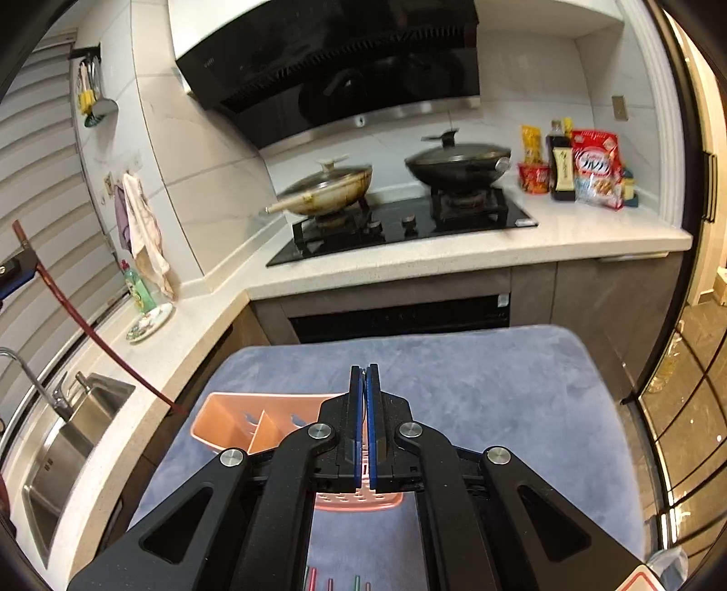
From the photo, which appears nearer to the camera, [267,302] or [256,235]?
[267,302]

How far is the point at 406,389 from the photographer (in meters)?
0.395

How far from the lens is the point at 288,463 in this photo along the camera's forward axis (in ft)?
0.209

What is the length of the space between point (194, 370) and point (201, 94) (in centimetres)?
86.5

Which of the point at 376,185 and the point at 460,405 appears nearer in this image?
the point at 460,405

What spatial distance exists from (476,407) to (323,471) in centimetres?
32.4

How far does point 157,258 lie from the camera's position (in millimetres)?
677

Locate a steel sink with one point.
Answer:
[68, 446]

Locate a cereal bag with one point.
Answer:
[593, 171]

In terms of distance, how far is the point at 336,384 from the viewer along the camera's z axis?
435mm

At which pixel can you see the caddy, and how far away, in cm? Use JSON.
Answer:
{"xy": [236, 418], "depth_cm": 27.2}

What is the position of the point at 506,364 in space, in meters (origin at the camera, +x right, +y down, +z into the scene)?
(0.210, 0.087, 0.378)

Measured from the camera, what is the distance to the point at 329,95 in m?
0.778

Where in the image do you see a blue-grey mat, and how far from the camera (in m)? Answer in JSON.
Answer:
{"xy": [477, 387], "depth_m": 0.363}

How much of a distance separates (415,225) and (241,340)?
0.550 m

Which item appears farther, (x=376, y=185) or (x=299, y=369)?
(x=376, y=185)

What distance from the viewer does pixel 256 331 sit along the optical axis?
0.774m

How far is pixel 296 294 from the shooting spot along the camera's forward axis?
71.4 cm

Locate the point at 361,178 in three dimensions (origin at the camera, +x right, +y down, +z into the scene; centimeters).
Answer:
(-1.0, -37.5, 77.3)

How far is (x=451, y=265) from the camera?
0.585 m

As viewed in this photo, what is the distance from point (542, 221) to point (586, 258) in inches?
6.29
